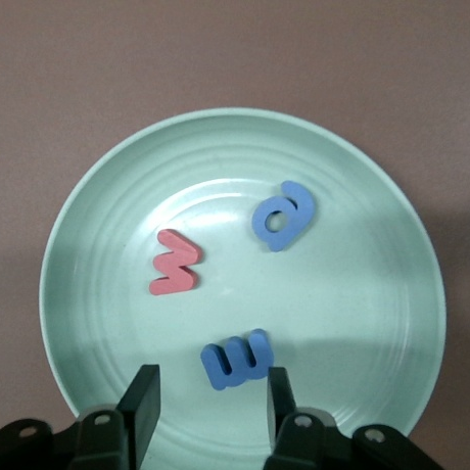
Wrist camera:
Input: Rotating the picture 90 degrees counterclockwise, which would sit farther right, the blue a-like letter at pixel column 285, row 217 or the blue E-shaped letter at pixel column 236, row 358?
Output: the blue E-shaped letter
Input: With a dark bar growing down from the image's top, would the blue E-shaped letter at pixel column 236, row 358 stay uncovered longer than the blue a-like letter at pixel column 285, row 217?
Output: yes
